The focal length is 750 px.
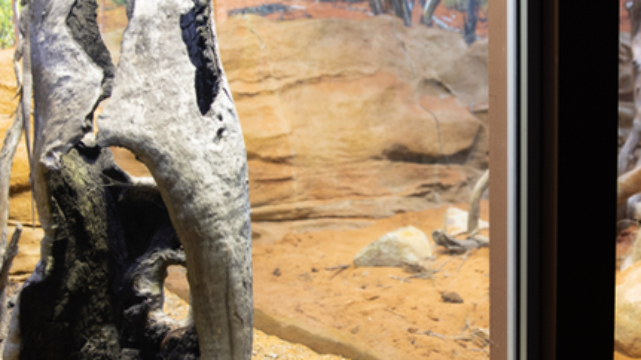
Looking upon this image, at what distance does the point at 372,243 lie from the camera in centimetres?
370

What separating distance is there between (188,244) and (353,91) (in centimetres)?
214

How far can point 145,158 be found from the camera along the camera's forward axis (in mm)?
1725

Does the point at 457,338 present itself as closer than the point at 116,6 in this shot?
No

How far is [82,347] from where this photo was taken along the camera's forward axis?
1908 mm

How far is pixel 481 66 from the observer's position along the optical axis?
3539 millimetres

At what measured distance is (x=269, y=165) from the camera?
3.54 metres

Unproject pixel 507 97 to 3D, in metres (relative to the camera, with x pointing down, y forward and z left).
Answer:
(-0.16, 1.46, -0.38)

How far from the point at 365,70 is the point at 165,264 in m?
1.97

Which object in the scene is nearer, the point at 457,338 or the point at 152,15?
the point at 152,15

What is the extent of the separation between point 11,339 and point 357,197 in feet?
7.36

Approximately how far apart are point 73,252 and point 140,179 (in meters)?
0.23

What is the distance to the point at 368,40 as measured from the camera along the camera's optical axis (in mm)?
3542

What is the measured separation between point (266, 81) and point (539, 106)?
83.1 inches

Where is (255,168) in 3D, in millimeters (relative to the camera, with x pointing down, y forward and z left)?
(-53, 3526, 285)

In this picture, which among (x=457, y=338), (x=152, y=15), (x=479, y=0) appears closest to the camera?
(x=152, y=15)

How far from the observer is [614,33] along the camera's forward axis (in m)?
1.42

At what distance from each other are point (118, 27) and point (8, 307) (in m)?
0.72

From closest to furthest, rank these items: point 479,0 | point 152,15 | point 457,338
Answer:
1. point 152,15
2. point 457,338
3. point 479,0

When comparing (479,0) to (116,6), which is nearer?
(116,6)

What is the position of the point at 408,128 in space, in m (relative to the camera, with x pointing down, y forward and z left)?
(-0.28, 4.03, -0.48)

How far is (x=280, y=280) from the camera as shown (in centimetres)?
330

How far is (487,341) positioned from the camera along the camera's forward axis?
2046 millimetres
